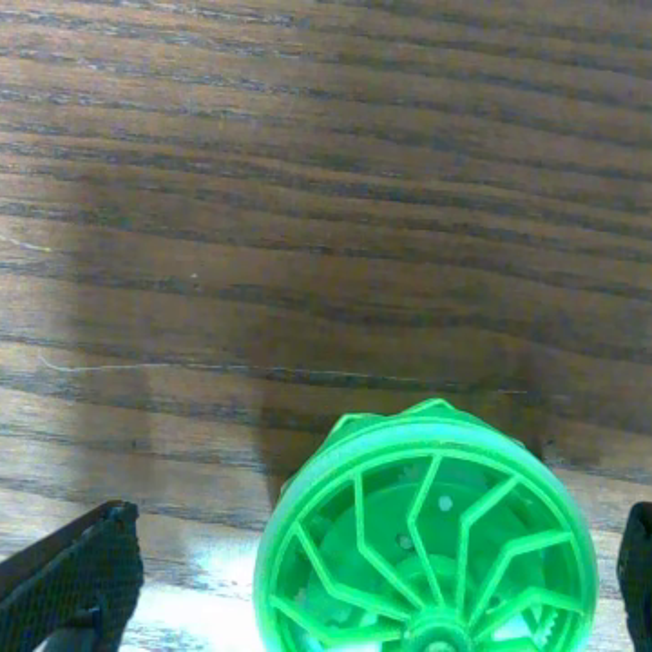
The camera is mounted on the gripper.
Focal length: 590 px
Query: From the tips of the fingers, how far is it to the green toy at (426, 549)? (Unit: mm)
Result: Around 18 mm
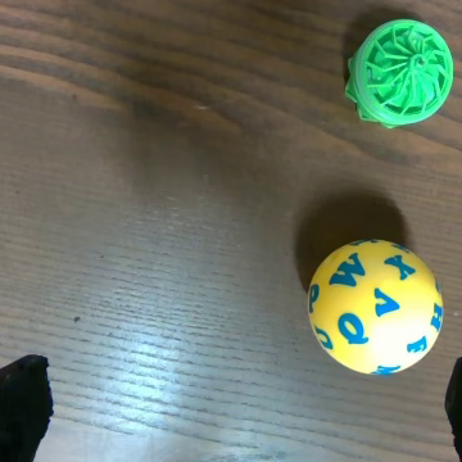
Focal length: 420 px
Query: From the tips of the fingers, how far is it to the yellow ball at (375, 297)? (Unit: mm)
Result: Around 105 mm
